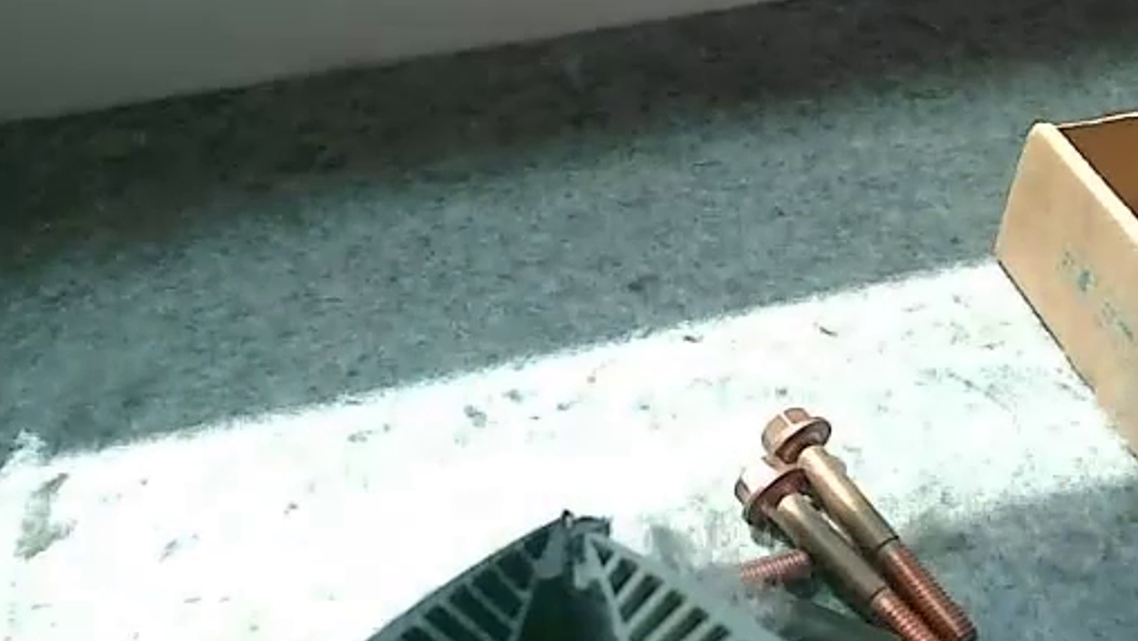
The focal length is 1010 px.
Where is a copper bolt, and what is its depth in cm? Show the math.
Location: (798, 435)
Edges: (777, 414), (975, 631)
Span in pixels = sqrt((975 - 777)^2 + (631 - 414)^2) = 294 px
True span: about 7.2 cm
Distance from the camera = focal length * true span / span in pixels = 1010 * 7.2 / 294 = 24.7 cm
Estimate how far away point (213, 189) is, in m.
0.377
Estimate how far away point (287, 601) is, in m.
0.253
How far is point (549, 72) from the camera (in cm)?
43.1
